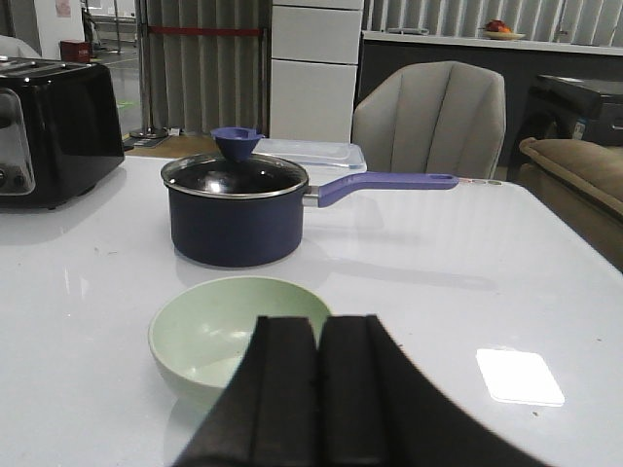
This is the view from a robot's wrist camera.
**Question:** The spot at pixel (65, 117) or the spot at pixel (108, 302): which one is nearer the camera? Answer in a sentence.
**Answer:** Out of the spot at pixel (65, 117) and the spot at pixel (108, 302), closest to the camera is the spot at pixel (108, 302).

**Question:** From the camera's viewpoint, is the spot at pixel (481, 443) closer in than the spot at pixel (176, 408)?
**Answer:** Yes

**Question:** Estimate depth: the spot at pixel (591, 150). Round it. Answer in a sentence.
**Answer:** From the viewpoint of this photo, the spot at pixel (591, 150) is 147 cm away.

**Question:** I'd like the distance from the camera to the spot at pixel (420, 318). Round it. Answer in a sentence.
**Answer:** The estimated depth of the spot at pixel (420, 318) from the camera is 48 cm.

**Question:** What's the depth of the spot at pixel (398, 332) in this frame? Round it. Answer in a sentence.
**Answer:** Relative to the camera, the spot at pixel (398, 332) sits at a depth of 45 cm.

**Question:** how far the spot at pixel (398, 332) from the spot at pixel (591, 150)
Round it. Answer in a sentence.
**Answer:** The vector from the spot at pixel (398, 332) to the spot at pixel (591, 150) has a length of 132 cm.

